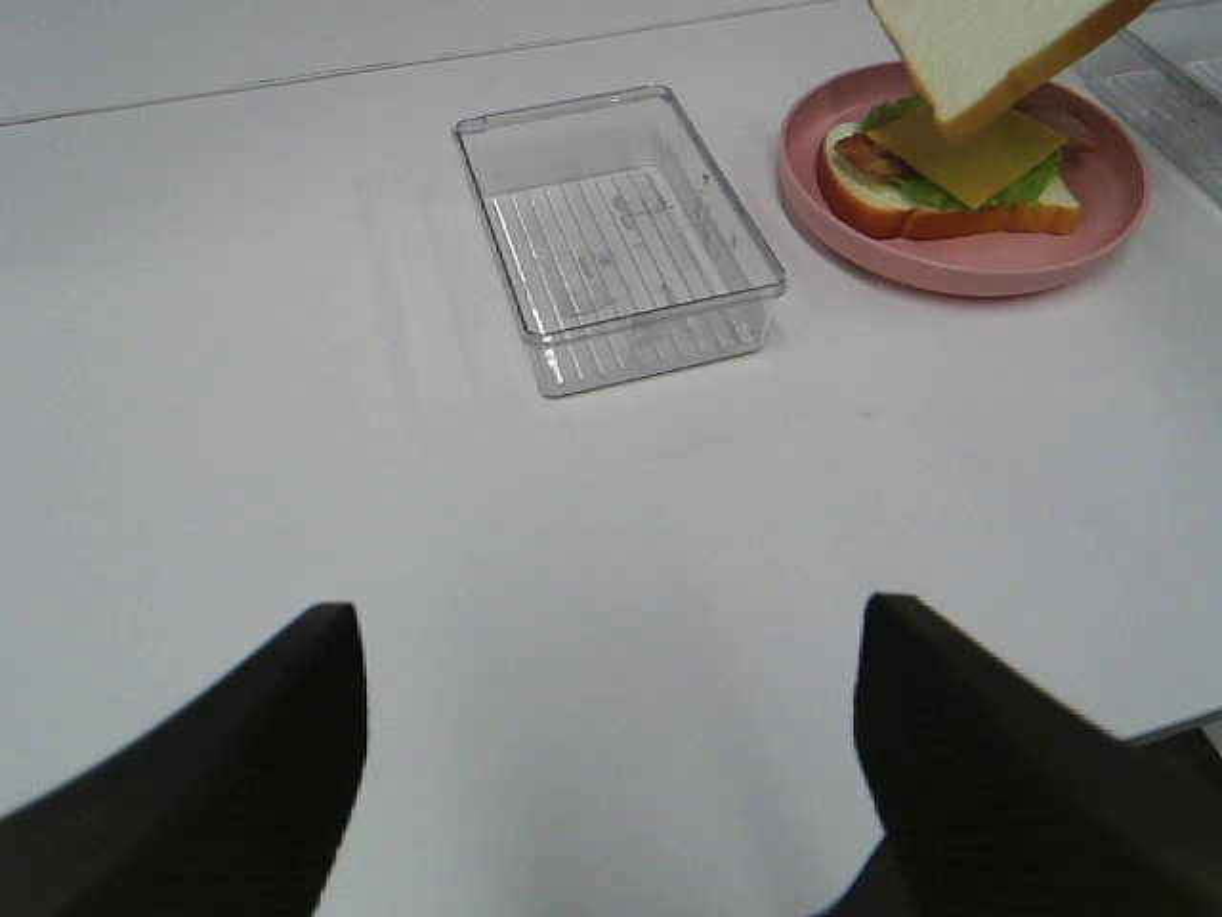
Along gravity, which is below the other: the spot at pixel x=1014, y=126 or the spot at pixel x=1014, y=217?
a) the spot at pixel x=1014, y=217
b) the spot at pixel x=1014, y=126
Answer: a
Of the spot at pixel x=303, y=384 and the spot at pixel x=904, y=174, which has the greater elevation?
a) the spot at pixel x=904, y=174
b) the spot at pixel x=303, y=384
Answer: a
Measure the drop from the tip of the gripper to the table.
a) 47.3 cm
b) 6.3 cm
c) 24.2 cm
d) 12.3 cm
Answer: c
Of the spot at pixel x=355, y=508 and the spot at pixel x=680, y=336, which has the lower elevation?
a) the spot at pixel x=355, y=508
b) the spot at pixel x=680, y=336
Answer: a
